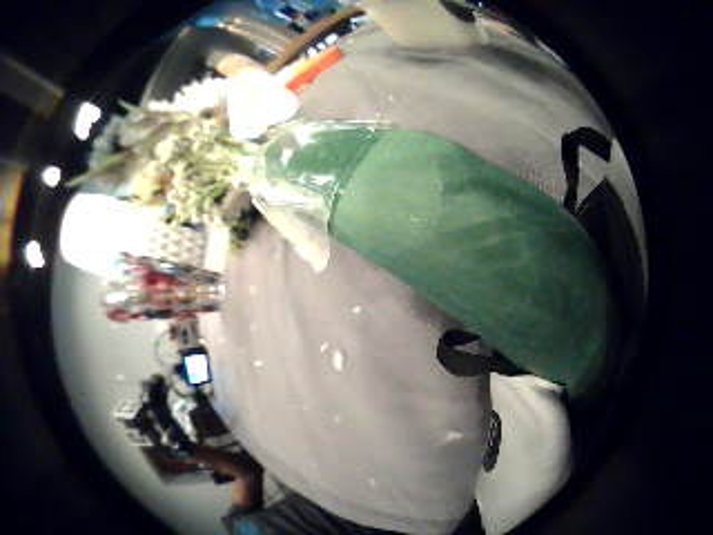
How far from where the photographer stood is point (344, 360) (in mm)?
94

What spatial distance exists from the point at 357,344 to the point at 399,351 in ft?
0.080

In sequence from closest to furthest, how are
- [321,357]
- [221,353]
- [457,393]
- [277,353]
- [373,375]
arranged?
1. [457,393]
2. [373,375]
3. [321,357]
4. [277,353]
5. [221,353]

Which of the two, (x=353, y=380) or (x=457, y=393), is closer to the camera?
(x=457, y=393)

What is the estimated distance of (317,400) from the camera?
106mm

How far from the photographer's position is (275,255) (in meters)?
0.156

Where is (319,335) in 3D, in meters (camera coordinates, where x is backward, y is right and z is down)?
(-0.109, -0.016, 0.037)

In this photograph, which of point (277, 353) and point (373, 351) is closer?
point (373, 351)

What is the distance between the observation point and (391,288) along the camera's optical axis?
0.080 m

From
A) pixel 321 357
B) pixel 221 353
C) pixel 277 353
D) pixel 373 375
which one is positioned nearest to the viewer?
pixel 373 375

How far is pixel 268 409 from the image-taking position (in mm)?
157

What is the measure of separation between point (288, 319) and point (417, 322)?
10.2 cm

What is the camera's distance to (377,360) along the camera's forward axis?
0.264ft

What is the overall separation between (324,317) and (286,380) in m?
0.078

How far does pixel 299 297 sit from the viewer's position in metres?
0.126

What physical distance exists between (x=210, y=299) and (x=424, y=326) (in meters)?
0.348

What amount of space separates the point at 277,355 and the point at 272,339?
0.016 metres

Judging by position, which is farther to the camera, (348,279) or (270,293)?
(270,293)

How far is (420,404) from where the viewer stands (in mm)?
64

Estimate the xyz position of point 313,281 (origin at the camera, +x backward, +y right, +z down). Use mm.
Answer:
(-117, -22, 2)

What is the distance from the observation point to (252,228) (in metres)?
0.203

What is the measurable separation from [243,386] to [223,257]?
0.251 metres

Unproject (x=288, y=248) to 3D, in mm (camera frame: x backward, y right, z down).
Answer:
(-142, -48, -26)
